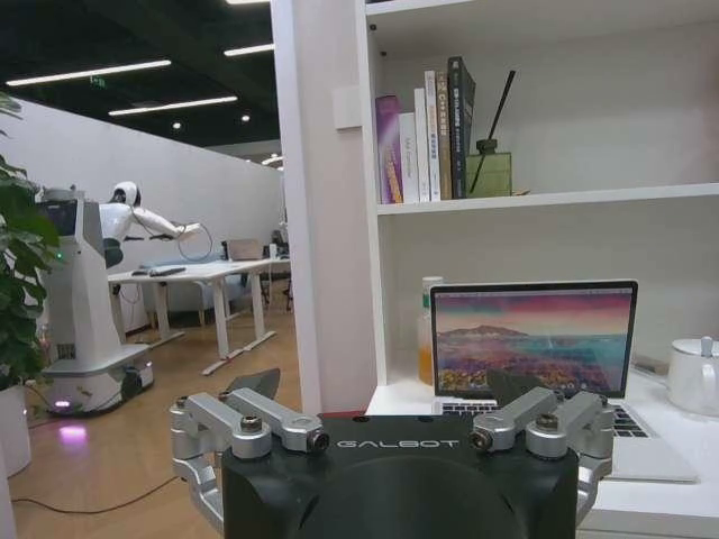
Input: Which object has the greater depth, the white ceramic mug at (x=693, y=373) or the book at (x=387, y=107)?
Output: the book
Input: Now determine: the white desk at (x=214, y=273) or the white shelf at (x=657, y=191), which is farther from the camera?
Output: the white desk
